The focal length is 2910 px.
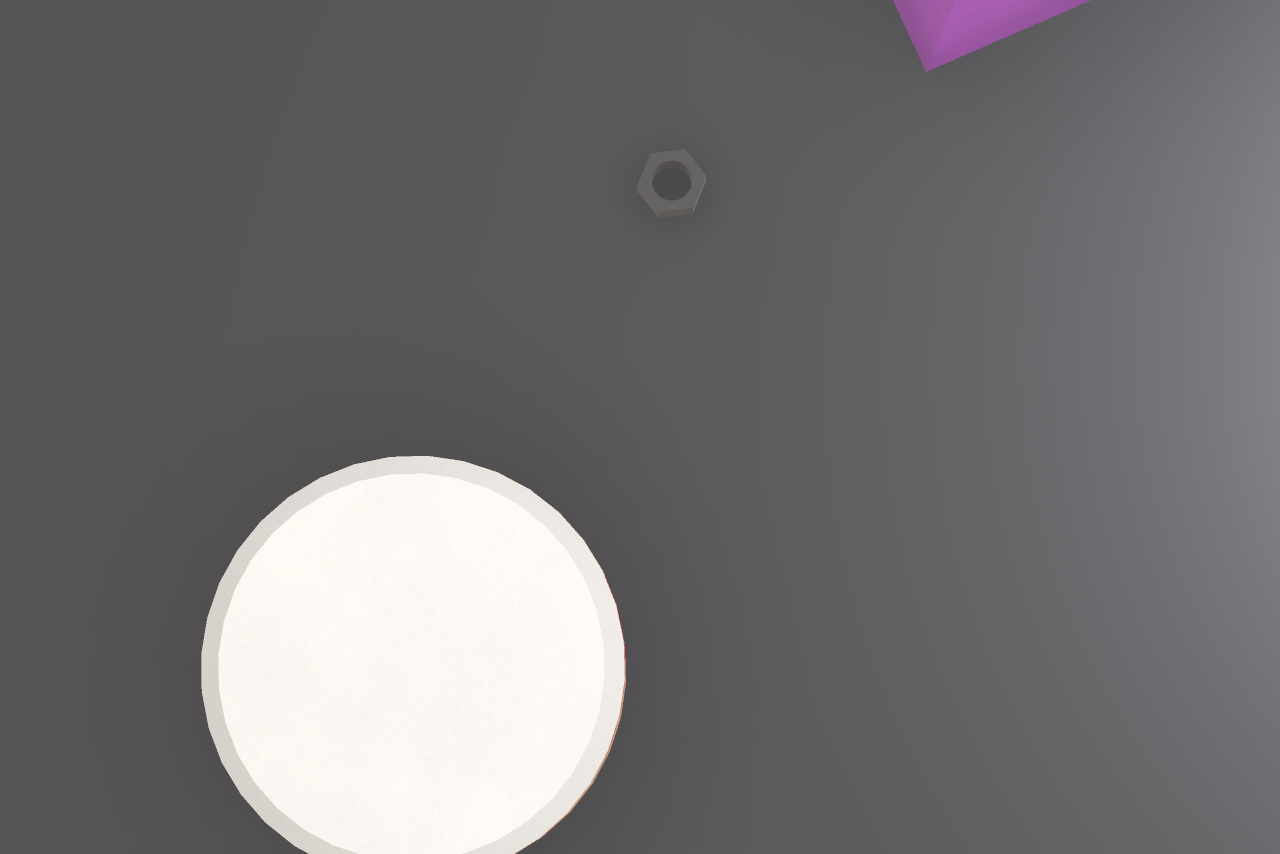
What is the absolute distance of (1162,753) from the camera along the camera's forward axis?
0.611m

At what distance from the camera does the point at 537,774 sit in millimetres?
576

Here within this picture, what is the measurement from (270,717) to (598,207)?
0.132 metres

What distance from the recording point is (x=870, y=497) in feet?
2.027

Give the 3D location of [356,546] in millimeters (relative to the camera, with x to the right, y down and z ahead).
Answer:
(-57, 24, 582)

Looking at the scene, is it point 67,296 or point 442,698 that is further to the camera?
point 67,296

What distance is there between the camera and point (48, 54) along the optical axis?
62.9 centimetres

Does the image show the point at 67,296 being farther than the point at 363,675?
Yes

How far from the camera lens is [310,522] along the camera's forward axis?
0.582m

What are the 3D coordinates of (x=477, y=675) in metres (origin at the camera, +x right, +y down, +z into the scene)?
(-0.032, 0.049, 0.579)

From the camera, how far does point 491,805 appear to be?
575mm

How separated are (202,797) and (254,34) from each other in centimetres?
16.4

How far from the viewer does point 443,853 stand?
0.574 metres

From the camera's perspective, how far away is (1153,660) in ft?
2.014

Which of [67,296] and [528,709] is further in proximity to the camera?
[67,296]

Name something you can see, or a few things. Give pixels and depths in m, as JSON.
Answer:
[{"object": "can", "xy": [413, 663], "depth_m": 0.579}]

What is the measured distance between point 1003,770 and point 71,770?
0.196 meters

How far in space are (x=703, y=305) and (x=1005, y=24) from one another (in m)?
0.087
